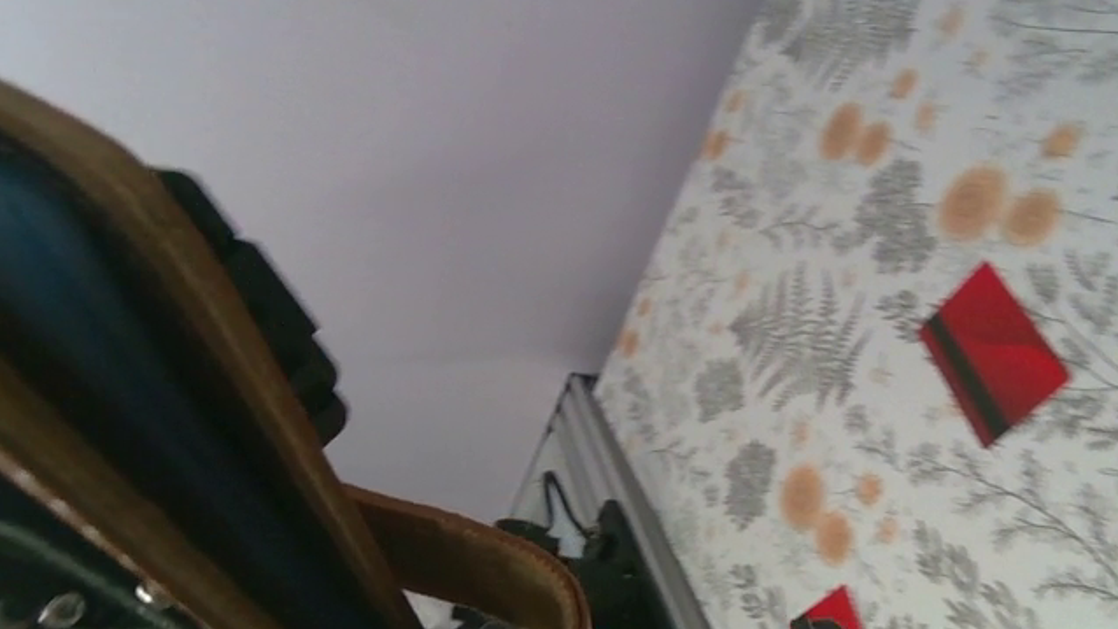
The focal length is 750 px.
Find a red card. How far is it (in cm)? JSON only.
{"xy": [1004, 374], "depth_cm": 35.9}
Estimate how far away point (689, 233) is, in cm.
68.5
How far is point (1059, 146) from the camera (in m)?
0.359
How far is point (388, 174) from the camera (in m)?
0.687
